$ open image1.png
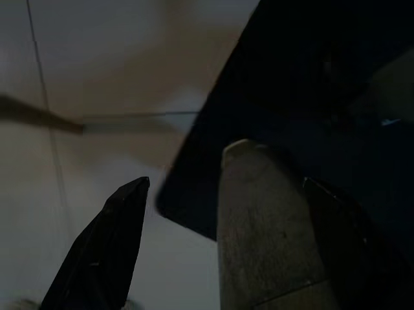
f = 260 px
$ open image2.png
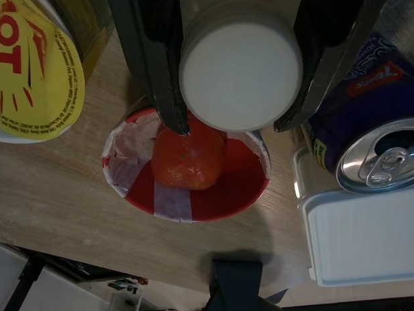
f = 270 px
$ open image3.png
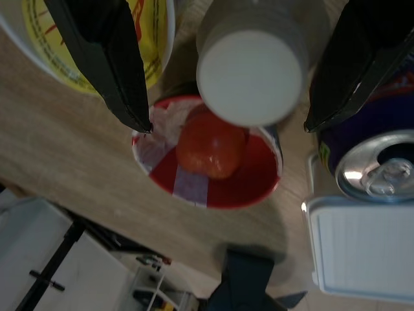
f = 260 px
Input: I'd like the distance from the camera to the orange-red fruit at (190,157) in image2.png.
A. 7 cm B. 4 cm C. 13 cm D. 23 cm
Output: D. 23 cm
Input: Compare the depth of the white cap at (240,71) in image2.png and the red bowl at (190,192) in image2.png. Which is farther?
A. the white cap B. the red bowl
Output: B. the red bowl
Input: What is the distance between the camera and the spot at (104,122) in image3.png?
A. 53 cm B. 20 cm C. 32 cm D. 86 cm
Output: C. 32 cm
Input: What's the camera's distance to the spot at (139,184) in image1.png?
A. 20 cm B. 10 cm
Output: B. 10 cm
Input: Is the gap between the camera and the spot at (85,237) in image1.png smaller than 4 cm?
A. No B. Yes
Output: A. No
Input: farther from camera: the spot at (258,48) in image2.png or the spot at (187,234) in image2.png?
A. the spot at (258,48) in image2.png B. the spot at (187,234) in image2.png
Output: B. the spot at (187,234) in image2.png
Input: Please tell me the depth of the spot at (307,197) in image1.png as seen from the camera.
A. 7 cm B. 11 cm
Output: B. 11 cm
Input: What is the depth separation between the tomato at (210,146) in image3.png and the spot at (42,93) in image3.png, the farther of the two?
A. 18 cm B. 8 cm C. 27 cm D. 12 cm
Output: B. 8 cm
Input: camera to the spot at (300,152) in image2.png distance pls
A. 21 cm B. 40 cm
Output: A. 21 cm
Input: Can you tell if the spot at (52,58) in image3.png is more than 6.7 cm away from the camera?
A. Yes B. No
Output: A. Yes
